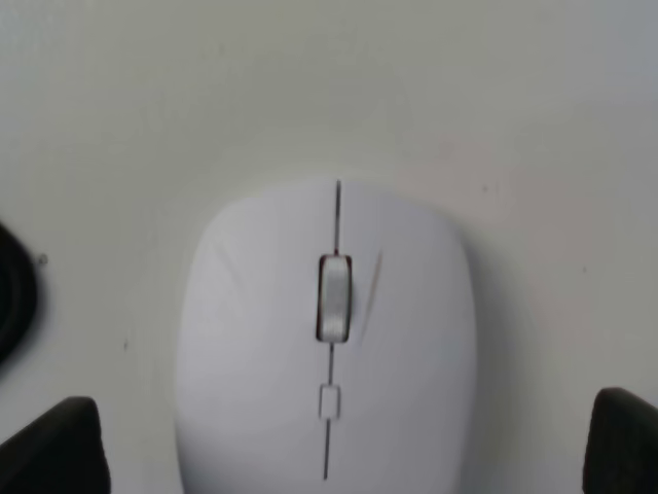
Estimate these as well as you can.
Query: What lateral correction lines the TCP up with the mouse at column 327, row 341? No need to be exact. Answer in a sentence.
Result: The left/right gap between the gripper fingers and the mouse at column 327, row 341 measures 3mm left.
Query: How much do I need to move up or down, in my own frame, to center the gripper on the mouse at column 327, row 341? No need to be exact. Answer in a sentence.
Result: According to the wrist camera, the mouse at column 327, row 341 sits relative to the claw's center line at 14mm up.
